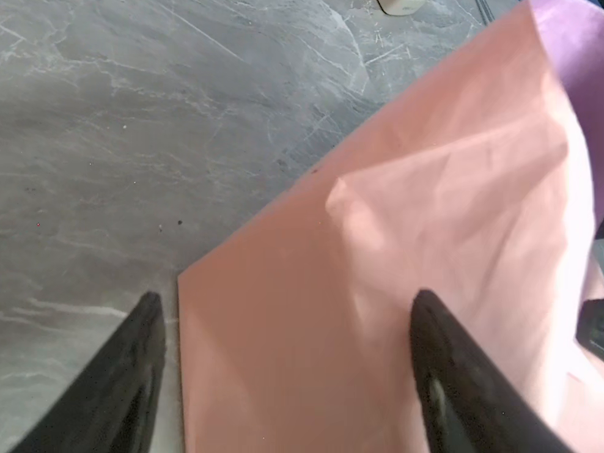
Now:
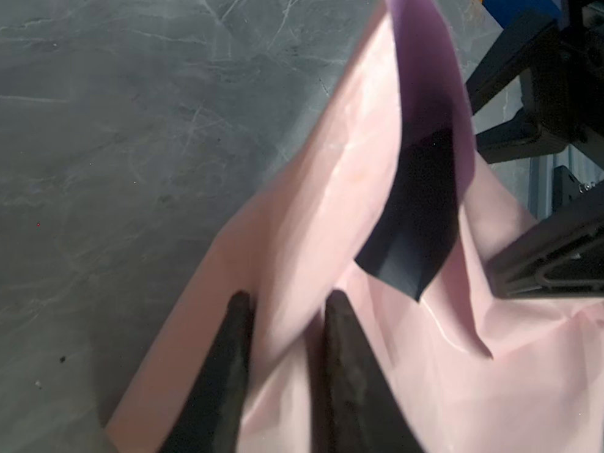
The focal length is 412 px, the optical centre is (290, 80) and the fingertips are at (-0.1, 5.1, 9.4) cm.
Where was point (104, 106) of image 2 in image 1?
[265, 77]
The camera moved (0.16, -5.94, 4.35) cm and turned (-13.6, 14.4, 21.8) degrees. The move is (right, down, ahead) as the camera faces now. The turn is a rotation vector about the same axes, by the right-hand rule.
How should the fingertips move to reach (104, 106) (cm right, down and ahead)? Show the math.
Same point in image 1: (265, 77)
Lens distortion: small
Without the rotation = (265, 77) rotated by (13.6, -14.4, -21.8) degrees = (138, 8)
Parallax in y = 8 - 106 = -98 px
Pixels from centre = 8 - 80 = -72 px
Depth = (focal length × move down - pixels from centre × move ahead) / parallax = (412 × (-5.94) - (-72) × 4.35) / (-98) = (-2447.28 - (-313.2)) / (-98) = -2134.08 / (-98) = 21.8 cm
Right of the camera = (x - centre x) × depth / focal length = (104 - 290) × 21.8 / 412 = -9.8 cm
Down from the camera = (y - centre y) × depth / focal length = (106 - 80) × 21.8 / 412 = 1.4 cm
From the fingertips = (right, down, depth) - fingertips = (-9.8, 1.4, 21.8) - (-0.1, 5.1, 9.4) = (-9.7, -3.7, 12.4) cm
If I closed now, would that point be between the fingertips? no
